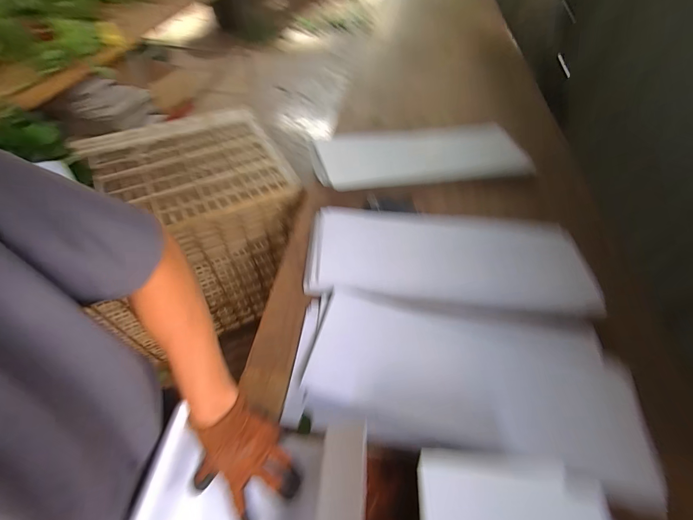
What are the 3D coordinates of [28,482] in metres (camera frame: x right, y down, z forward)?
(-0.198, 0.138, 0.191)

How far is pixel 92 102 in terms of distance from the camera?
1.640 metres

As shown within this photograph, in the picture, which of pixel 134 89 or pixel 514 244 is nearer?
pixel 514 244

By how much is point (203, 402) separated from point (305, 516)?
0.210 meters

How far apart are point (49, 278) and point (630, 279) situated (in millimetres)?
1201

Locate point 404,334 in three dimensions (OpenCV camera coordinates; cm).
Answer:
(11.9, 15.2, 62.8)

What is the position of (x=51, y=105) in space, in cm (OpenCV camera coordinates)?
(-146.6, -76.7, 152.5)

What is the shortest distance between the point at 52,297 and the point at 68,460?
12.0 cm

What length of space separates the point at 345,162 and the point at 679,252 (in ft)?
3.122

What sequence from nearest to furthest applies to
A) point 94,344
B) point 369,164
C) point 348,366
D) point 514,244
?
point 94,344 < point 348,366 < point 514,244 < point 369,164

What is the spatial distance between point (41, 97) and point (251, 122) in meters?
1.165

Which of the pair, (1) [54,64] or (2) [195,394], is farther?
(1) [54,64]

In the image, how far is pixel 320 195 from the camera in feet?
2.850

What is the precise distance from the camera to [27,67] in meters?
1.364

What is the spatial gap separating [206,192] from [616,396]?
1149mm

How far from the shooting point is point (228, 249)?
100.4 cm

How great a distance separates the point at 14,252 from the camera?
0.644 ft

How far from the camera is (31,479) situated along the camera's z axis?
193 millimetres

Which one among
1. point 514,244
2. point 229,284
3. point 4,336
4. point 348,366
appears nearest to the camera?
point 4,336

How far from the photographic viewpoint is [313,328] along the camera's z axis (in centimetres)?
62.3

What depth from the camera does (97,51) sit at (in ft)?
5.015

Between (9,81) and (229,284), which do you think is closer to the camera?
(229,284)

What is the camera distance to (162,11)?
6.926 ft
